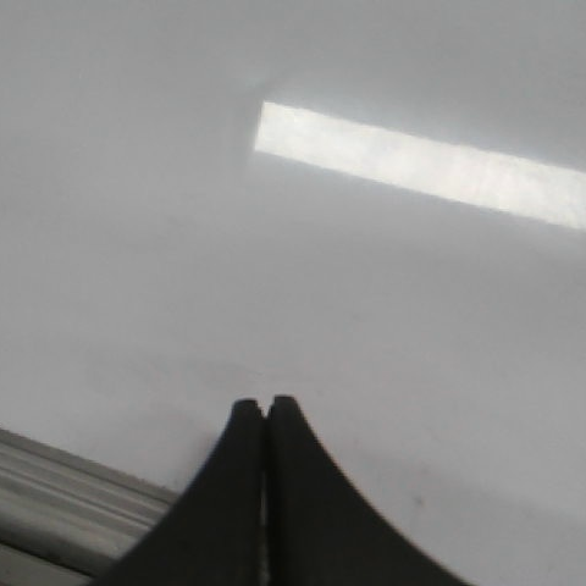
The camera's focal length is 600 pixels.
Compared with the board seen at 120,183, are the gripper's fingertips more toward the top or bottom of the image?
Bottom.

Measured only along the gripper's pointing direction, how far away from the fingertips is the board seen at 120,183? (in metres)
0.068m.

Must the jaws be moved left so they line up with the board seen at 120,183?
Yes.

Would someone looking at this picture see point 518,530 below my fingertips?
Yes.

